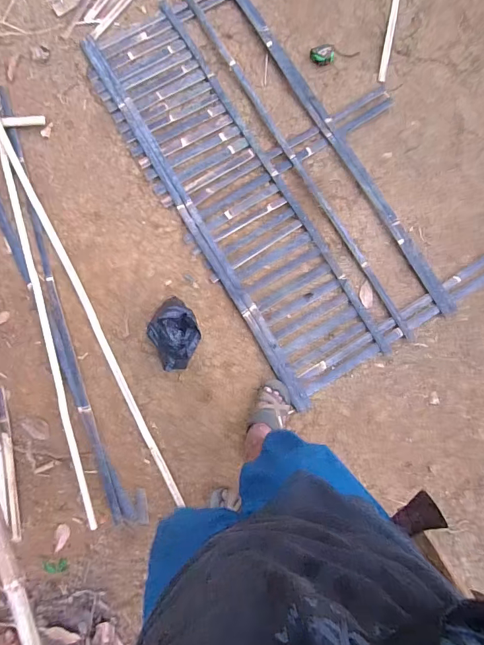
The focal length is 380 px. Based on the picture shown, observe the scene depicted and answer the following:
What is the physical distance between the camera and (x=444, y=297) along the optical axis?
129.0 cm

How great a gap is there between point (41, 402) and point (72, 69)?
1.173 meters

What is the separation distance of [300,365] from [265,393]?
0.149 m

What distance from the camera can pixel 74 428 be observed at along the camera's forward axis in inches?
46.36

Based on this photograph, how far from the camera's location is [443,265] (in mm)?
1311

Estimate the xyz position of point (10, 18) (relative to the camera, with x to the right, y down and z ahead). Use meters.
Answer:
(-0.833, -1.093, 1.325)

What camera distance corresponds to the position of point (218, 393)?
1.248 m

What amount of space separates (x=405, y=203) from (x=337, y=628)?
1379mm

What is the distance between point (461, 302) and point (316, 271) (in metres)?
0.502

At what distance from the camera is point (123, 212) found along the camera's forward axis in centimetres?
130.7

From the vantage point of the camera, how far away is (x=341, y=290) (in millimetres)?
1289

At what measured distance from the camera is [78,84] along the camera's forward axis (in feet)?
4.390

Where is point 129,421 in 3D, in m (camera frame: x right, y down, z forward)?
(-0.358, 0.314, 1.218)

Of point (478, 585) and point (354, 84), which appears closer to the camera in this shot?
point (478, 585)

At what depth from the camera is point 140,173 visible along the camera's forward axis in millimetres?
1319

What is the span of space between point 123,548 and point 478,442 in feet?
3.867

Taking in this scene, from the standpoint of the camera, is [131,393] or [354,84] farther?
[354,84]

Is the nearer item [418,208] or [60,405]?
[60,405]

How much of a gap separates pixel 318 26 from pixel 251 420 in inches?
58.25

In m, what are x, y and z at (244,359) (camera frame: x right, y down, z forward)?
(0.008, 0.121, 1.265)

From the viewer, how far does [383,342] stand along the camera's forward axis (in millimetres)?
1285
